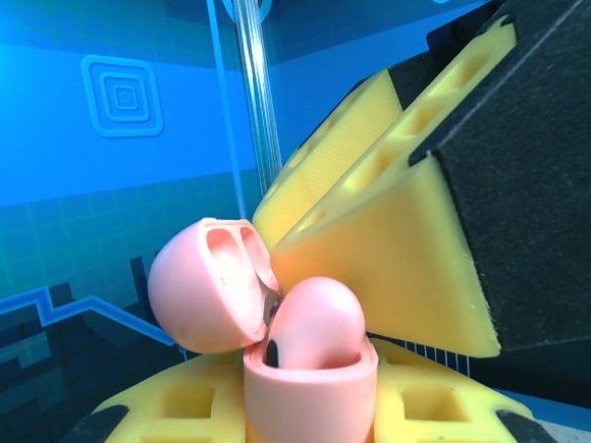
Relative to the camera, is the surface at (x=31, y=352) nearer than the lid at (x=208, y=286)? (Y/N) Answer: N
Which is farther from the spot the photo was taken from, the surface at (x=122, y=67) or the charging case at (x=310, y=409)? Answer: The surface at (x=122, y=67)
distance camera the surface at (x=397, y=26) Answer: 24.5 in
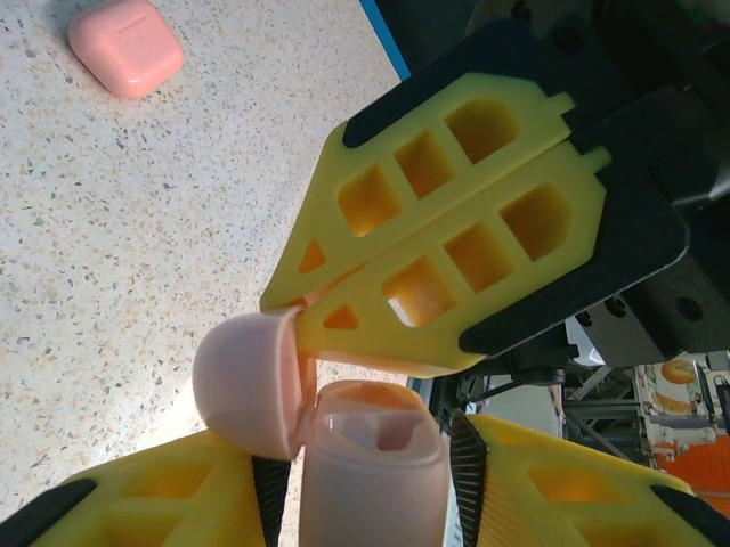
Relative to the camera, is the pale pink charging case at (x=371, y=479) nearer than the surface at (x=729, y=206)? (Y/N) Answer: Y
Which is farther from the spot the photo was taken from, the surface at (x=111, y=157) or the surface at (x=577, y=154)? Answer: The surface at (x=111, y=157)
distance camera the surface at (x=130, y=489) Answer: 2.6 in
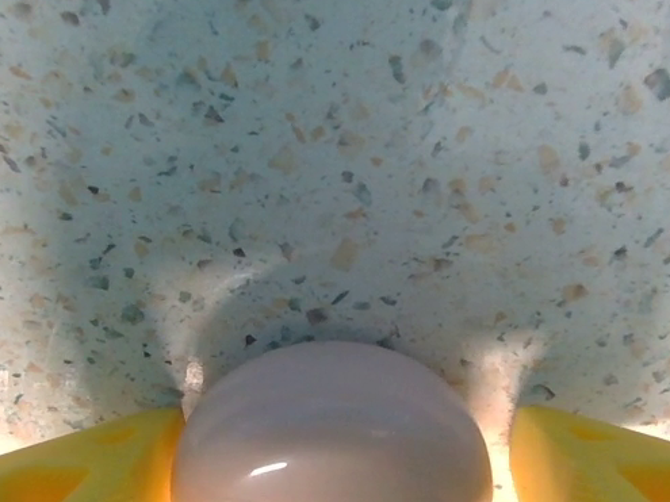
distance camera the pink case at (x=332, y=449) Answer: 2.9 in
